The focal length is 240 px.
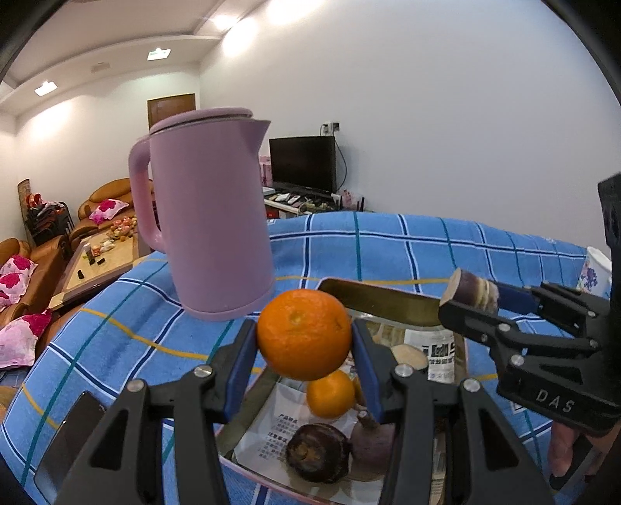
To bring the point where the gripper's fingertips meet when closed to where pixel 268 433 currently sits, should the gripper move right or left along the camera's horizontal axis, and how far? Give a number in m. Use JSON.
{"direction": "left", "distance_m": 0.027}

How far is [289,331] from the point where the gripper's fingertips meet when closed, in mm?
33

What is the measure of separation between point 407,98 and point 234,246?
4.973 feet

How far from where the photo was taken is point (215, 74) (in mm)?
2525

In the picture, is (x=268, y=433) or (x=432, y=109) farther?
(x=432, y=109)

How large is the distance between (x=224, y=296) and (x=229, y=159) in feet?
0.48

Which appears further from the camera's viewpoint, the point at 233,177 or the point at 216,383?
the point at 233,177

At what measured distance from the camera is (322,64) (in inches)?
54.57

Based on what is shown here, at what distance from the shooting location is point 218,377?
2.87 inches

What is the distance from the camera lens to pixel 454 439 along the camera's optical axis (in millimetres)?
49

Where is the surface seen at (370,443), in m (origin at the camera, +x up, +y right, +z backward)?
(-0.103, 0.038, -0.105)

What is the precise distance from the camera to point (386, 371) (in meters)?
0.08

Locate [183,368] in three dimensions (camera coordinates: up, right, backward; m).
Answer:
(-0.101, -0.118, -0.196)

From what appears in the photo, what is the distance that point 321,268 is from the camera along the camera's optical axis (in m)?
0.34

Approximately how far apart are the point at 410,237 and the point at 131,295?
413mm

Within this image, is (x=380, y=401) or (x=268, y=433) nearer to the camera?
(x=380, y=401)

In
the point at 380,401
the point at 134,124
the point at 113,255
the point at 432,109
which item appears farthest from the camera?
the point at 134,124

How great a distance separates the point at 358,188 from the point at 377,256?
4.881 ft

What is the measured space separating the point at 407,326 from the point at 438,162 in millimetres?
1334

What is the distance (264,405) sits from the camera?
0.552ft

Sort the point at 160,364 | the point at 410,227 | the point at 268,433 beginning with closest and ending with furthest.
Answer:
the point at 268,433 → the point at 160,364 → the point at 410,227

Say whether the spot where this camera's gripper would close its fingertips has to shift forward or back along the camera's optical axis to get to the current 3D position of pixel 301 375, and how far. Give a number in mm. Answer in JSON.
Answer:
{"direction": "back", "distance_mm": 33}

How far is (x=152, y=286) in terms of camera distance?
280 mm

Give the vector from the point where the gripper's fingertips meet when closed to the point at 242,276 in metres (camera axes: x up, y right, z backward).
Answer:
(0.023, -0.068, -0.125)

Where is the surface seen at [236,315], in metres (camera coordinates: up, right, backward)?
(-0.058, -0.079, -0.266)

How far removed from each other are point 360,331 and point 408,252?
0.26 meters

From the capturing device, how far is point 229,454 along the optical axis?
0.13 m
